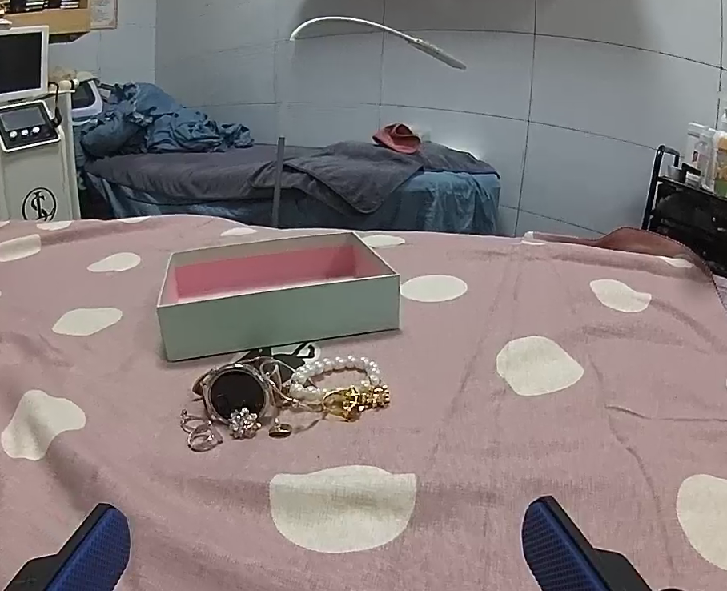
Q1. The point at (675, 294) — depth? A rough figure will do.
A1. About 18 inches.

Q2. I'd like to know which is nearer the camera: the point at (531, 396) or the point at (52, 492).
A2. The point at (52, 492).

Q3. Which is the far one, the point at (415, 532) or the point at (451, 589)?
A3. The point at (415, 532).

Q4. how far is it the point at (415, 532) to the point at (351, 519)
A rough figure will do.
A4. About 1 inch.

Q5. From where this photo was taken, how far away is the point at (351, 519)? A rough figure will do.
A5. About 8 inches.

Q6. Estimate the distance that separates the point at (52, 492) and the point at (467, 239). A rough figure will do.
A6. About 23 inches.

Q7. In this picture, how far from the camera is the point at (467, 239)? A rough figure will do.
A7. About 26 inches.

